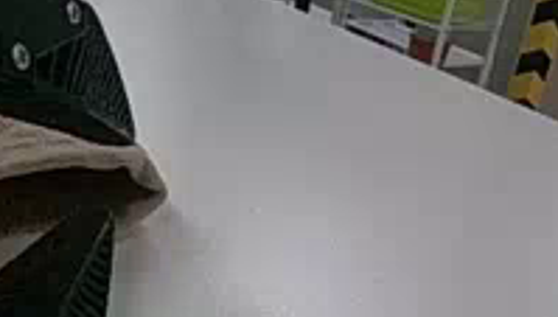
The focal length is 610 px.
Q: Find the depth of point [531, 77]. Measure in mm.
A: Approximately 2238 mm.
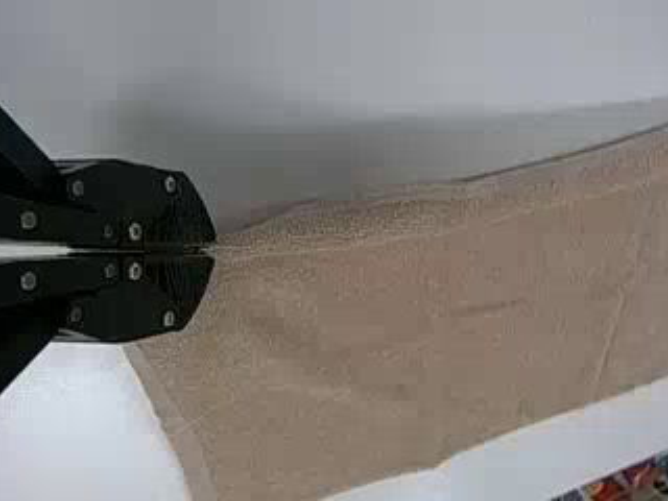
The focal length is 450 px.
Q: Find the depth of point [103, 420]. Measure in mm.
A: Approximately 292 mm.
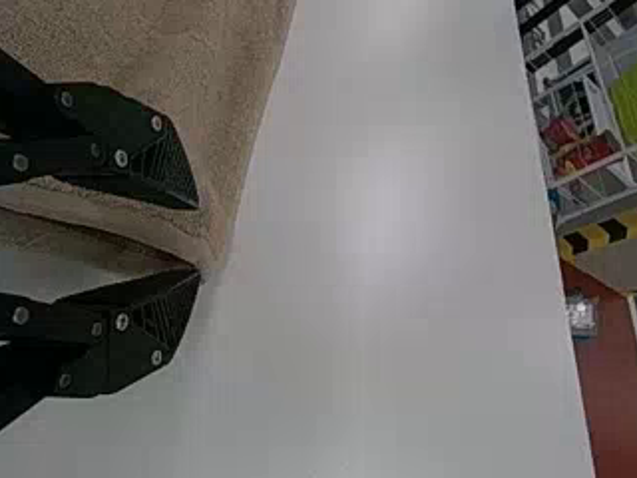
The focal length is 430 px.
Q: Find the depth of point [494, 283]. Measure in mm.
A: Approximately 401 mm.
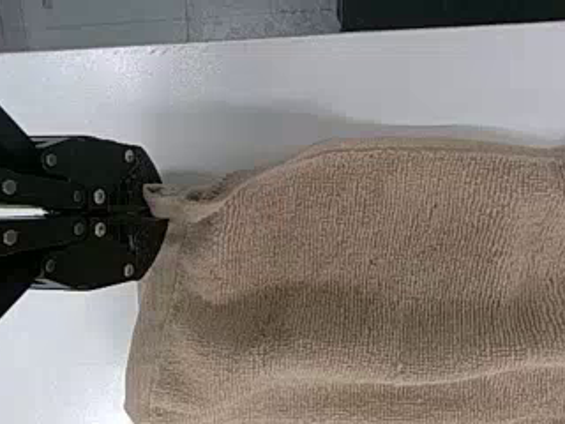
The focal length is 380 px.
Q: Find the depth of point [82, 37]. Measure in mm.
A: Approximately 960 mm.
